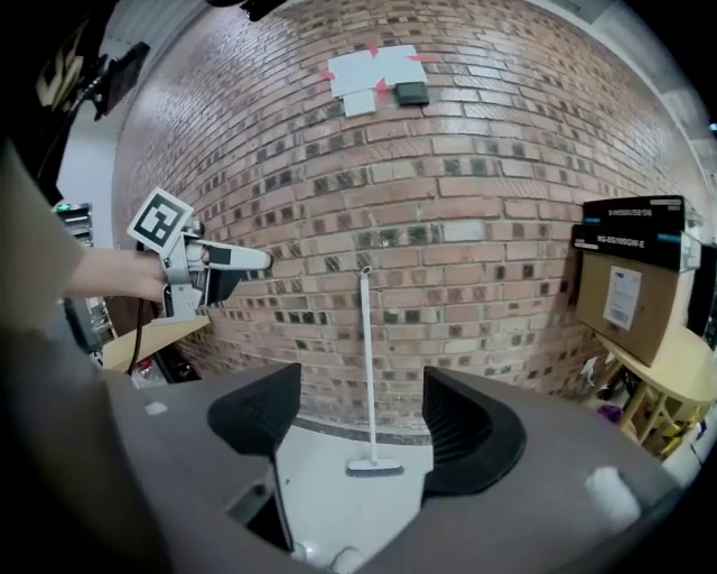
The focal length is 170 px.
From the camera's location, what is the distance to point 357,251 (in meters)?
0.485

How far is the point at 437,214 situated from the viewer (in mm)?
409

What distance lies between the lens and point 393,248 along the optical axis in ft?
1.508

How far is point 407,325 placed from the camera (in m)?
0.511

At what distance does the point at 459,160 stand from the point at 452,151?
3.2cm

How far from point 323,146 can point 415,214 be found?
0.342 m

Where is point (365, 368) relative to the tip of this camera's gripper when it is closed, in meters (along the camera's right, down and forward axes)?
(0.029, 0.253, 0.484)

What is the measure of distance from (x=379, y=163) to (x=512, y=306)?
0.578 m

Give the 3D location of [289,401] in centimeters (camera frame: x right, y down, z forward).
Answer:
(-3.5, 5.9, 7.2)

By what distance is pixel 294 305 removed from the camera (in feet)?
1.922

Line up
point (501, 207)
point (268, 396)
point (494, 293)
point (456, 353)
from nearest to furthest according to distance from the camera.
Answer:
point (268, 396), point (501, 207), point (494, 293), point (456, 353)

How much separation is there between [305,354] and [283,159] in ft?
2.344

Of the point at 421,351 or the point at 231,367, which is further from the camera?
the point at 231,367

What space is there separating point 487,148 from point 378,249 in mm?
432

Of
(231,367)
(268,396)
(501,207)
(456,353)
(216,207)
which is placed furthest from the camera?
(231,367)

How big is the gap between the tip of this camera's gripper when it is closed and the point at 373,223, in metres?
0.416

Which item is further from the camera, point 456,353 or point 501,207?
point 456,353

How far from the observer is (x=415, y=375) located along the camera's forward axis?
1.812ft

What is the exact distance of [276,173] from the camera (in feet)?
1.538

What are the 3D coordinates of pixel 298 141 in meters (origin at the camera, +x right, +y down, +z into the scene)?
(-0.194, -0.455, 0.426)

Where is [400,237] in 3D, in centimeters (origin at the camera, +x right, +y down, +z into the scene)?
(11.1, -13.2, 44.7)

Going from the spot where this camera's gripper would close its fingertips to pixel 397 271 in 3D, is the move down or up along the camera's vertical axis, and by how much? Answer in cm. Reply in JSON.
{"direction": "up", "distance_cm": 9.2}

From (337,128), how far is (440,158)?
1.012 ft

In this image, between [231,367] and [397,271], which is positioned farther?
[231,367]

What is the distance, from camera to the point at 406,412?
24.14 inches

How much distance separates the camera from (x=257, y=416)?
0.164ft

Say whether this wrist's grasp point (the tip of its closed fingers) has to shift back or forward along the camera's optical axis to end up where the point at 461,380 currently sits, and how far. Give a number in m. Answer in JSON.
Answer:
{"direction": "back", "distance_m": 0.041}
